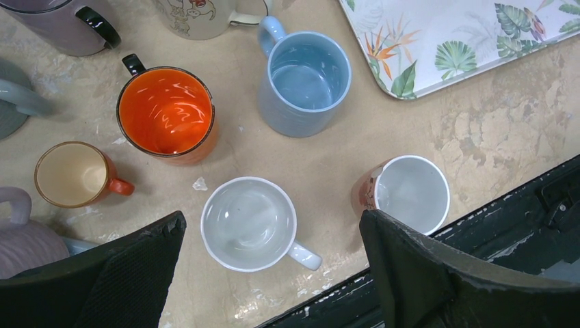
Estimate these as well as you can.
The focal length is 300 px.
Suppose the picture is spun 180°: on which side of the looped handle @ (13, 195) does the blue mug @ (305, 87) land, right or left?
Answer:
left
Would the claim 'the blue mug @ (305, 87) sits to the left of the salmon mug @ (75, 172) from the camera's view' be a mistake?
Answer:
yes
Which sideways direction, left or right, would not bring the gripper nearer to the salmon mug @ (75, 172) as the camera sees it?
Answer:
right
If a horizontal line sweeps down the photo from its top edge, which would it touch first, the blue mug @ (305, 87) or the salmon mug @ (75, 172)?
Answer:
the blue mug
